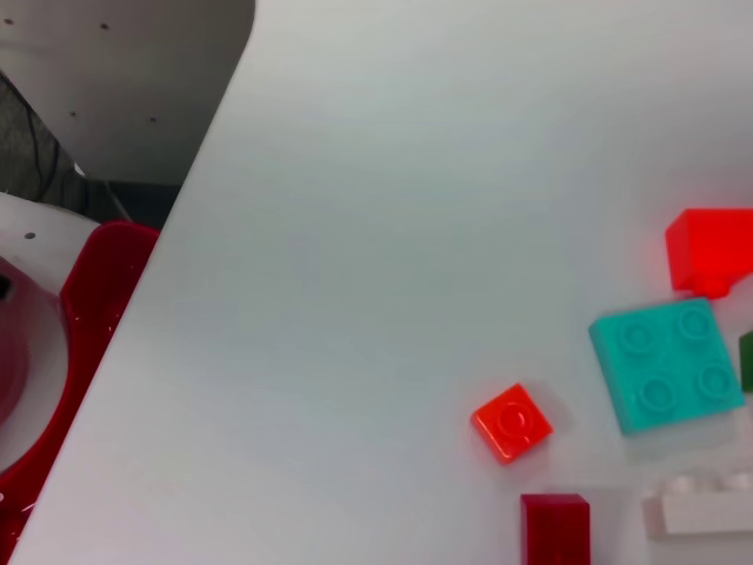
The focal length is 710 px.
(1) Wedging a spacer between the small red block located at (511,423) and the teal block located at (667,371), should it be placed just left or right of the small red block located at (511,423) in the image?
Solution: Right
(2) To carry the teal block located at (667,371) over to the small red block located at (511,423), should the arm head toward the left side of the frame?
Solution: Yes
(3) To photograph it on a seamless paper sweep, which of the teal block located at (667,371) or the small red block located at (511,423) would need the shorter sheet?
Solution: The small red block
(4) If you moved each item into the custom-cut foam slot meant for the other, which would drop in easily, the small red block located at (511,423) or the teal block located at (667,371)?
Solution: The small red block
